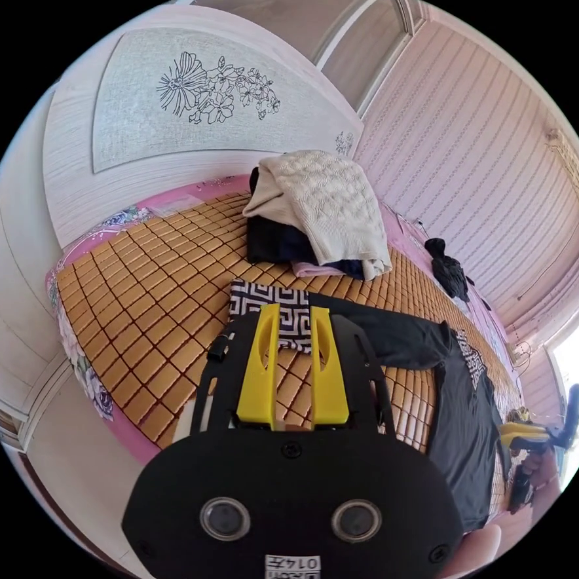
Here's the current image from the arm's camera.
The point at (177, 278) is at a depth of 9.6 in.
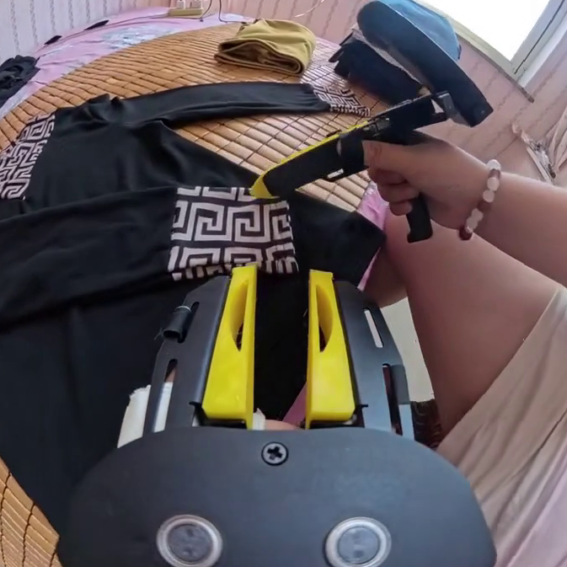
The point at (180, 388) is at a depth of 2.6 in.
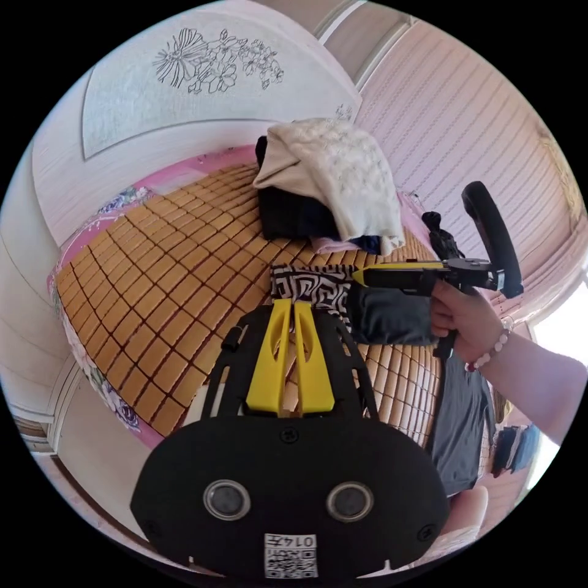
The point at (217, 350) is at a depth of 6.4 in.
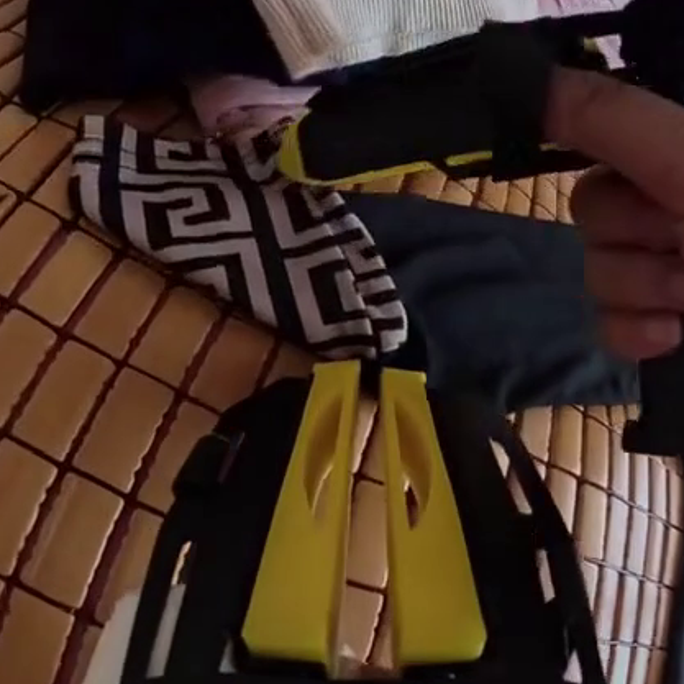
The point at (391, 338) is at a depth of 7.2 in.
